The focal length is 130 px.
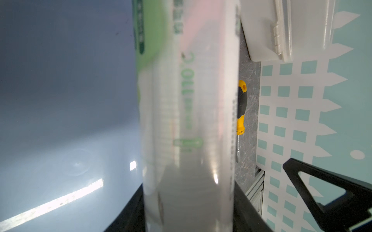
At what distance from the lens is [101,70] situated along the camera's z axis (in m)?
0.123

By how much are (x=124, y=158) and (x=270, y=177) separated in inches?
20.23

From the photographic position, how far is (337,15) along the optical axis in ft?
0.959

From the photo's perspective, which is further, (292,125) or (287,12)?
(292,125)

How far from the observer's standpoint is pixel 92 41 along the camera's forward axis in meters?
0.116

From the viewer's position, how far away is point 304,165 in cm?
15.1

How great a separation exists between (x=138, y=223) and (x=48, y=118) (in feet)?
0.347

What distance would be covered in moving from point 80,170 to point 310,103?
494 millimetres

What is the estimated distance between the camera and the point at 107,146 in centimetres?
13.5

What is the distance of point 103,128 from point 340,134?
0.496 meters

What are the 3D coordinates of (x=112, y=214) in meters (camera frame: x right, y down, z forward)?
(-0.084, 0.107, 0.146)

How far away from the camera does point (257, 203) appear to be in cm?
47.0

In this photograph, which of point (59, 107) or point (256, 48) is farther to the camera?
point (256, 48)

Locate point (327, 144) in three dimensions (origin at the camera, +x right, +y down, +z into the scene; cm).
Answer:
(36.5, 7.6, 33.7)

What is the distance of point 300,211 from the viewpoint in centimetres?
41.2

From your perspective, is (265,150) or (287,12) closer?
(287,12)

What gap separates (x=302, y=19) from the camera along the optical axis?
0.208m
